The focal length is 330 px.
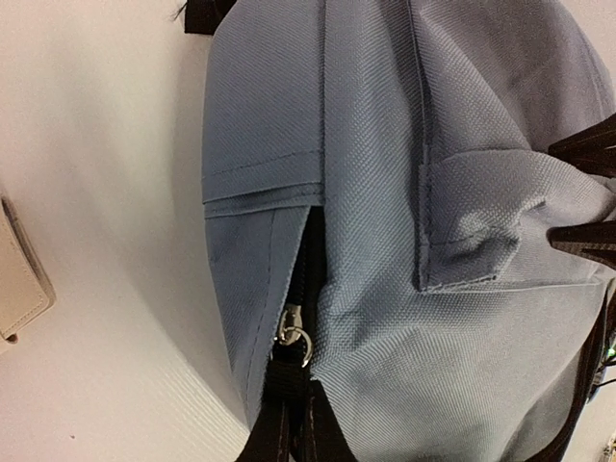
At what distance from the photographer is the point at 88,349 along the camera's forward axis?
165 millimetres

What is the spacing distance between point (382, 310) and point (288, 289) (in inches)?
1.15

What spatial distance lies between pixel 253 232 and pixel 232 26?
0.10 metres

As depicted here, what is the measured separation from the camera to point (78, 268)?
0.541ft

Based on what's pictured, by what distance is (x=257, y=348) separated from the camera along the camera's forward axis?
92 mm

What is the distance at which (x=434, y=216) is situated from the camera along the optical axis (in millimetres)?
93

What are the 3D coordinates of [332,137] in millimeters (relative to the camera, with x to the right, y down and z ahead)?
(9, -25, 92)

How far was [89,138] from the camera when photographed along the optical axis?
0.17 m

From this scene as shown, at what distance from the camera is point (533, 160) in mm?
77

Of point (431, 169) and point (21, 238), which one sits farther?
point (21, 238)

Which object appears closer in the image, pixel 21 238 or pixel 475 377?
pixel 475 377

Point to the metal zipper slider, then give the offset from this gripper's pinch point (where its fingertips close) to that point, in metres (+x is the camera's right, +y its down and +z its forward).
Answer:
(295, 337), offset (-0.002, -0.021, -0.006)

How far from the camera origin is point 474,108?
87mm

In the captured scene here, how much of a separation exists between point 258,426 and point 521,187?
3.65 inches

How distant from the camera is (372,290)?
0.09 m

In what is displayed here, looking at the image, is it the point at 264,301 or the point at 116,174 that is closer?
the point at 264,301

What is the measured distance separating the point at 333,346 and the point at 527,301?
0.289 feet

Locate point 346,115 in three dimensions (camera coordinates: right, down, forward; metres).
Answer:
(0.014, -0.032, 0.091)
